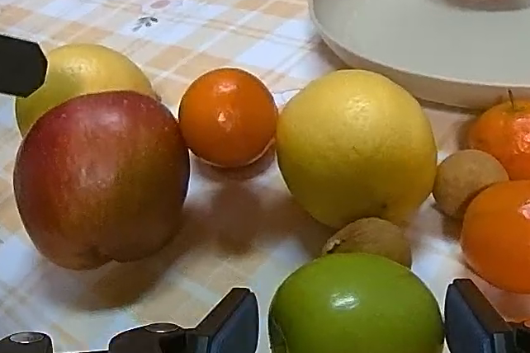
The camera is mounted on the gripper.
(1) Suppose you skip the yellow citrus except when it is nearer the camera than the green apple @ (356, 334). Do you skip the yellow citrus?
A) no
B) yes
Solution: B
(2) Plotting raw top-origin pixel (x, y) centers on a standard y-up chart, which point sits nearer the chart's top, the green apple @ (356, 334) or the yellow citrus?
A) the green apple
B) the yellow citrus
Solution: A
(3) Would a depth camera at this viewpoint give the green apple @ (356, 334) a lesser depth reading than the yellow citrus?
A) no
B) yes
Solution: B
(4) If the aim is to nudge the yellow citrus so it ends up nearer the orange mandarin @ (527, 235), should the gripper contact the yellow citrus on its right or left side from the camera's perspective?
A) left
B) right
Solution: A
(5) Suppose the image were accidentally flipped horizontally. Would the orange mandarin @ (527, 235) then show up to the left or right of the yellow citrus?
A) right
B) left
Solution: B
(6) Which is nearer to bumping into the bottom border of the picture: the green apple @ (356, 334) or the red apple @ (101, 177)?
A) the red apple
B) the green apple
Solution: B
